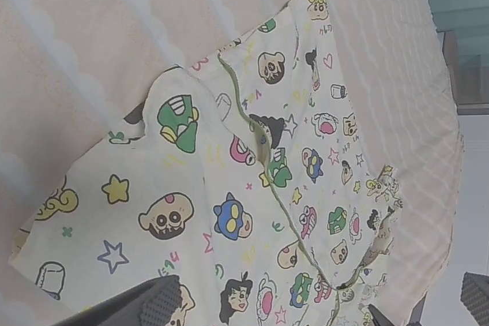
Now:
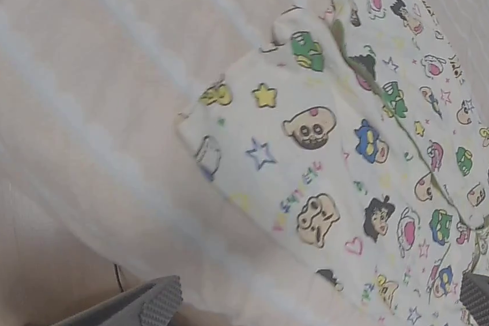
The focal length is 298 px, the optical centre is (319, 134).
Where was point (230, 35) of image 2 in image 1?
[110, 150]
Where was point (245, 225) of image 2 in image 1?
out of view
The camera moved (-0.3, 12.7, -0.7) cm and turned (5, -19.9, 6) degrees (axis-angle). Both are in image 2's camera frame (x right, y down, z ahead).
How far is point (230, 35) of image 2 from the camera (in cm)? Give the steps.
In image 1: (110, 150)
Lens distortion: too large to triangulate
Estimated depth ≈ 24.0 cm
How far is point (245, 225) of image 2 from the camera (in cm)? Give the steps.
In image 1: out of view, so can't triangulate
Estimated depth ≈ 22.6 cm
